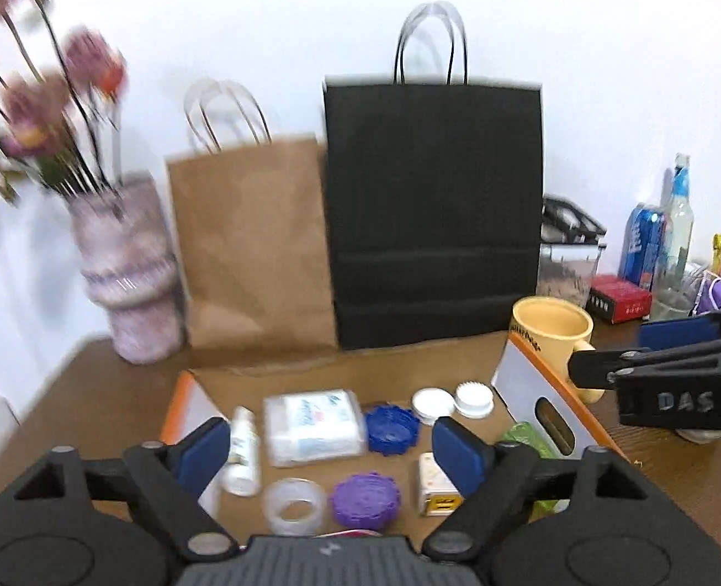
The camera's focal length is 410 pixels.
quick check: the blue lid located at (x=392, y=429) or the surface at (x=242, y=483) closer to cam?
the surface at (x=242, y=483)
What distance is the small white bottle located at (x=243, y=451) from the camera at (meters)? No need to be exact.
0.32 m
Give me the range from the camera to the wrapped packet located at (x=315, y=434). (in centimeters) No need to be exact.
33 cm
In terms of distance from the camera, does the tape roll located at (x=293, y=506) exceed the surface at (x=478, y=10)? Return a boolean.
false
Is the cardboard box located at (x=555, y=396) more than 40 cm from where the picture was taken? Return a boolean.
false
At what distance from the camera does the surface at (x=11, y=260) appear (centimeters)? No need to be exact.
54 cm
